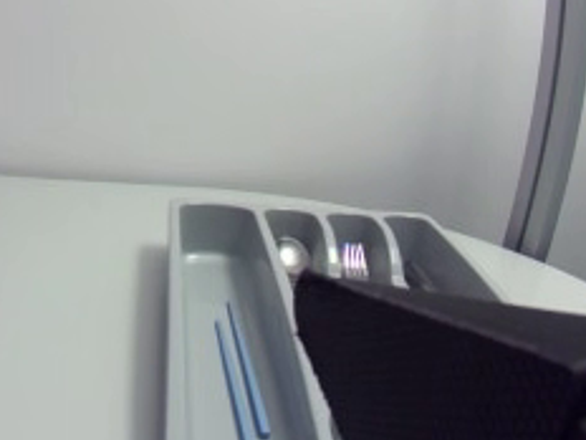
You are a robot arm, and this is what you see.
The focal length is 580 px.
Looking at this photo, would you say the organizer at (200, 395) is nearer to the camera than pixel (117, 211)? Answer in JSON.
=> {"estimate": true}
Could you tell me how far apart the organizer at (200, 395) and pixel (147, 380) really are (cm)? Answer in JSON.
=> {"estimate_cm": 4.0}
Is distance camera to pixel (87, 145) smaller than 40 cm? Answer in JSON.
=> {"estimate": false}
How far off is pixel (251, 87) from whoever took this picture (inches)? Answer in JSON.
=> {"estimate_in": 31.6}
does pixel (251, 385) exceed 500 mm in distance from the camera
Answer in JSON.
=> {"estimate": false}
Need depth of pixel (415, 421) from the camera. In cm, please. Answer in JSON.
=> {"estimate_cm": 8.2}
